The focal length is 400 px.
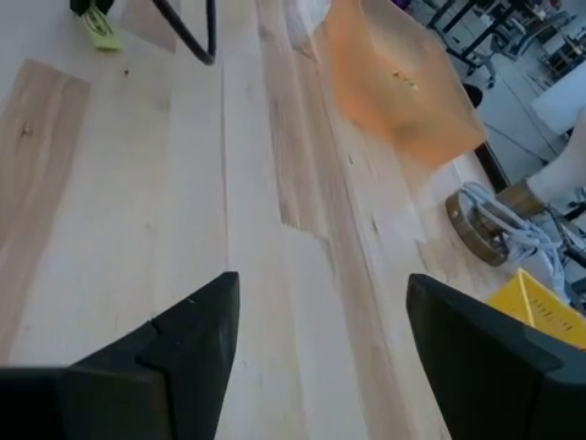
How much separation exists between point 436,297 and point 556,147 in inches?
248.73

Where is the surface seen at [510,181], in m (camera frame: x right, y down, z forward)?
(0.330, -0.058, 0.604)

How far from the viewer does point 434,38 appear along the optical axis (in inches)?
24.79

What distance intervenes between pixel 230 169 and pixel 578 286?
10.936 ft

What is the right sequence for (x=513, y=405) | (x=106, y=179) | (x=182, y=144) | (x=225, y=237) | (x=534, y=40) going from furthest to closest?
(x=534, y=40), (x=182, y=144), (x=225, y=237), (x=106, y=179), (x=513, y=405)

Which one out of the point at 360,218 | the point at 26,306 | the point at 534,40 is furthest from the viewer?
the point at 534,40

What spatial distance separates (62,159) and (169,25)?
7.46 inches

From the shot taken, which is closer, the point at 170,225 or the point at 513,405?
the point at 513,405

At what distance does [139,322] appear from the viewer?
0.19 m

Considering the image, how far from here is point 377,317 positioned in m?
0.29

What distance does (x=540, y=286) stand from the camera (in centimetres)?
35.0

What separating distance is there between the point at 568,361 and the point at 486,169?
24.80 inches

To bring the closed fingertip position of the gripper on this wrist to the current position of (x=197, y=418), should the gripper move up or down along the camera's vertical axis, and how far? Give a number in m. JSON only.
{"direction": "down", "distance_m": 0.018}

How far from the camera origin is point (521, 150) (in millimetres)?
4463

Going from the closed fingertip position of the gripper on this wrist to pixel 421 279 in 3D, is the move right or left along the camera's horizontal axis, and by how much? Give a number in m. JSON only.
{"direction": "right", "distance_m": 0.023}

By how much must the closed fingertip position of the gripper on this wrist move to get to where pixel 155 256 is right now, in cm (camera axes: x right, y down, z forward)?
(-8.4, 0.1, 10.6)

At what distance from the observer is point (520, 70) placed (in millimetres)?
5701

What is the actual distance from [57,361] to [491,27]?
614.9 centimetres

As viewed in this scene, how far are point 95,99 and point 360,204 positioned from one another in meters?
0.23

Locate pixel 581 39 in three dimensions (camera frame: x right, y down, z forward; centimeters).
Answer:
(380.3, -237.1, 524.4)

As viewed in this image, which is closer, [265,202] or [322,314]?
[322,314]

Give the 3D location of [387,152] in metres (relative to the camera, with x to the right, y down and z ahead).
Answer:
(0.108, -0.078, 0.456)

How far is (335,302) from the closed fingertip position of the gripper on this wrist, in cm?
17.1

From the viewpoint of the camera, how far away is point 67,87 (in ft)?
0.80

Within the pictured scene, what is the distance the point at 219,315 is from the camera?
0.08 metres

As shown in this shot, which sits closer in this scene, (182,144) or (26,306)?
(26,306)

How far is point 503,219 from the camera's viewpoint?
437mm
